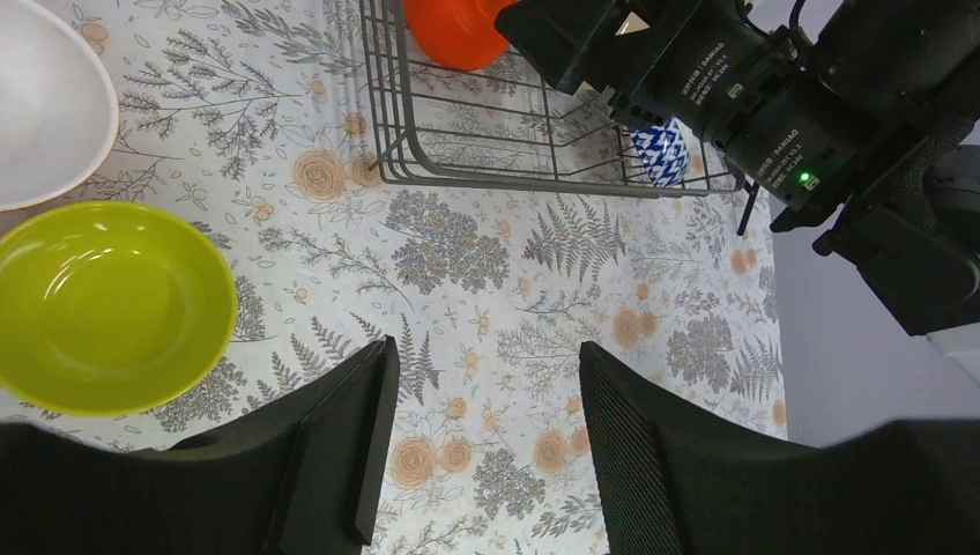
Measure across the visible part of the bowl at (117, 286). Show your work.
True size ≈ 11.3 cm
Edges: (118, 202), (118, 414)
Apparent size = 414 − 202 = 212 px
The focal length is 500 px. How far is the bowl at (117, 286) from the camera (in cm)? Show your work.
Distance = focal length × true size / apparent size = 500 × 11.3 / 212 = 26.7 cm
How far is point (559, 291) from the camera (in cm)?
51.6
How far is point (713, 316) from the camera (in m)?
0.680
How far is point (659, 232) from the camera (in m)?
0.630
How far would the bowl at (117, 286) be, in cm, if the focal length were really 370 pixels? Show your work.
Distance = focal length × true size / apparent size = 370 × 11.3 / 212 = 19.7 cm
